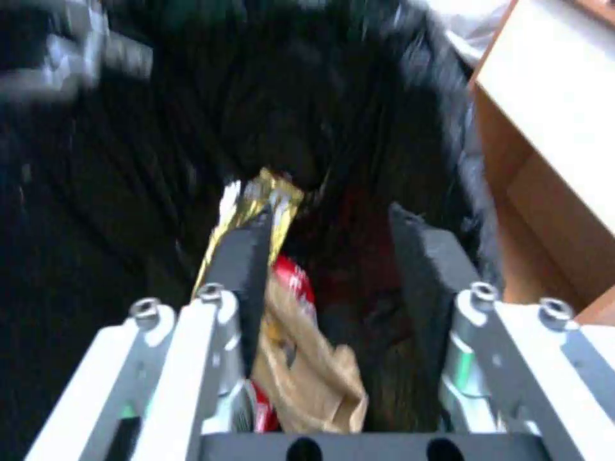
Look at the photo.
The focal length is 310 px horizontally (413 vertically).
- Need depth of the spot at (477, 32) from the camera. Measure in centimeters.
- That's 65.8cm.
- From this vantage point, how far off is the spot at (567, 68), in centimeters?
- 48.4cm or so.
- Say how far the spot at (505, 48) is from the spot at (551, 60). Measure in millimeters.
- About 92mm apart.
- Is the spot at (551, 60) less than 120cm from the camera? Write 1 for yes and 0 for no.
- 1
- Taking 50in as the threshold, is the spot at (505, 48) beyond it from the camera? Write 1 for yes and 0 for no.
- 0
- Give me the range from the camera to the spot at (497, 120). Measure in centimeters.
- 69.9cm or so.
